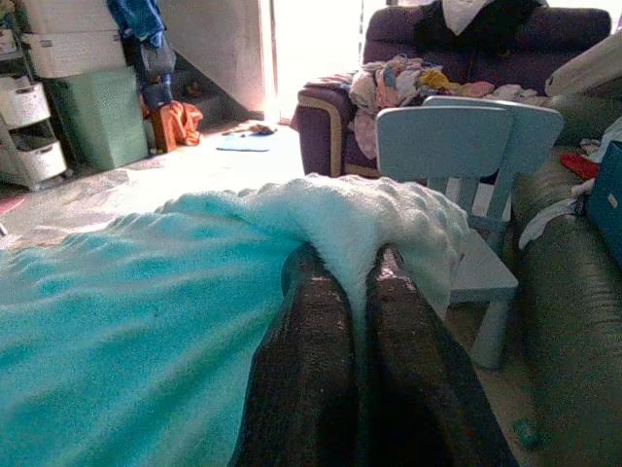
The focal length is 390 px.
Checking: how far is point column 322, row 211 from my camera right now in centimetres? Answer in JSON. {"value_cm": 9.2}
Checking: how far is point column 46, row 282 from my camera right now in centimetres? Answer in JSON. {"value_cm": 11.2}
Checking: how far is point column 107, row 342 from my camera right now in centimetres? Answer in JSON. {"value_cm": 9.2}
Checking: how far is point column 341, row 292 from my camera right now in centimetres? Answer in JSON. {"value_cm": 7.3}
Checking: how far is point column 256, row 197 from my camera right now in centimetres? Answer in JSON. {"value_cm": 11.5}
